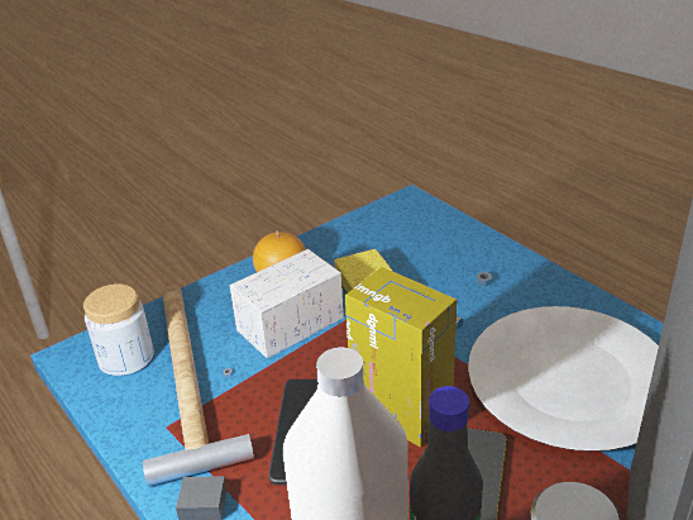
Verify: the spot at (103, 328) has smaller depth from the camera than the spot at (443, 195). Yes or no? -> yes
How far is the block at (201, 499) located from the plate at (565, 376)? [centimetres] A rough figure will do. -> 44 centimeters
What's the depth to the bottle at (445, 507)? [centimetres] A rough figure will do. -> 62 centimeters
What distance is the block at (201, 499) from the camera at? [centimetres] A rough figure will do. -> 79 centimeters
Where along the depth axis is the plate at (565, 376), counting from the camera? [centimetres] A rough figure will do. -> 93 centimeters
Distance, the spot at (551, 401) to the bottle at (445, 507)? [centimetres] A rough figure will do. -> 32 centimeters
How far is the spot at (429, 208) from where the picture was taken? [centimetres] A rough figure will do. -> 126 centimeters
